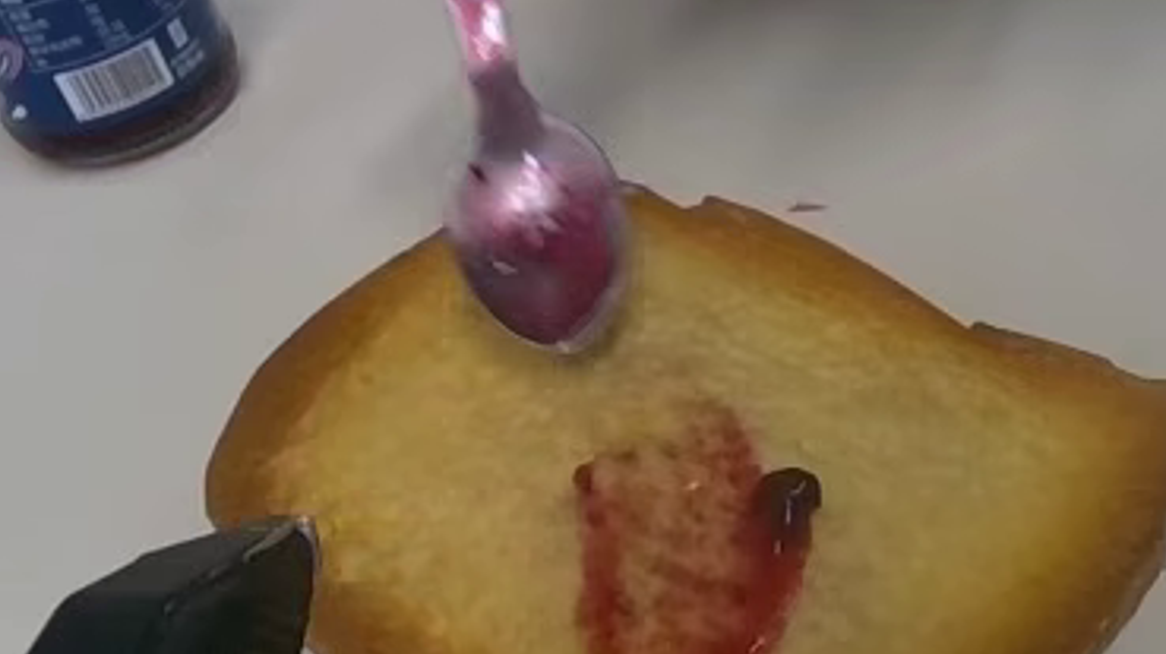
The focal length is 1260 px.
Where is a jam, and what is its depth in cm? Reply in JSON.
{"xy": [696, 541], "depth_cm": 17.6}
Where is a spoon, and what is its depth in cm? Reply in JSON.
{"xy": [535, 210], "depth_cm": 19.2}
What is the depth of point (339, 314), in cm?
22.3
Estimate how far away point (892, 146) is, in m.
0.259
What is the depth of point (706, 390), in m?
0.195
